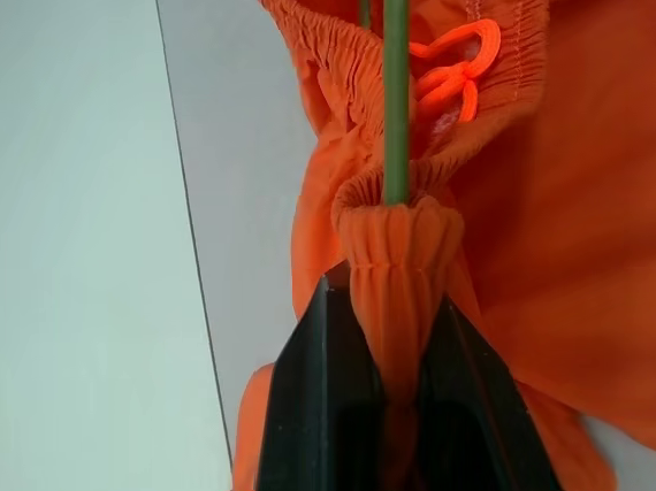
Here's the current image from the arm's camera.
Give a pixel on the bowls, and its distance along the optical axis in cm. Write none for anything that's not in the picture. none
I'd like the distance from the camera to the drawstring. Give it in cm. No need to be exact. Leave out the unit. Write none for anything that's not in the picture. 12
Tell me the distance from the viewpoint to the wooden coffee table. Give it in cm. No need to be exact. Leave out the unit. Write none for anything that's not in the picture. none
